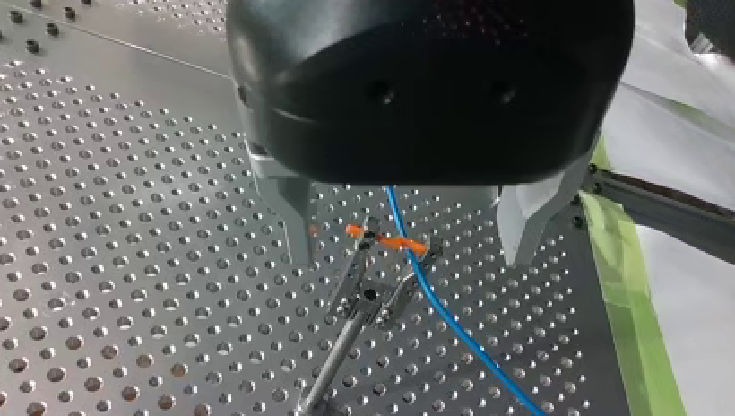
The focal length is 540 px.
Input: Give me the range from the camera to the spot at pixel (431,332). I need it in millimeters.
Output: 383 millimeters
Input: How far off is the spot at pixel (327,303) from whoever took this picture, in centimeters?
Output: 37.4 centimeters
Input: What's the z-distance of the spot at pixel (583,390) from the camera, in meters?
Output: 0.390 meters
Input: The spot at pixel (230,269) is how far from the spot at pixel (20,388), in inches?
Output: 5.3 inches
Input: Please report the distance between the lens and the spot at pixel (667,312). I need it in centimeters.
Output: 47.0 centimeters
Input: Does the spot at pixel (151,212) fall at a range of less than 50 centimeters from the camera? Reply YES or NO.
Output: YES
